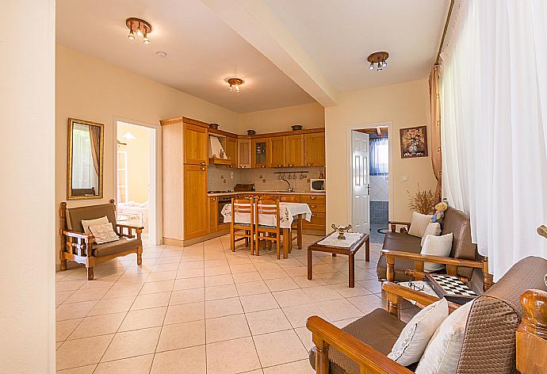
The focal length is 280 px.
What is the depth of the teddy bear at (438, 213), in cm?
341.6
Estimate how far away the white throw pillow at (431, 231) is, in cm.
304.7
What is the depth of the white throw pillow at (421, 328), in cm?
109.3
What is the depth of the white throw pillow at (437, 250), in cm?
246.9
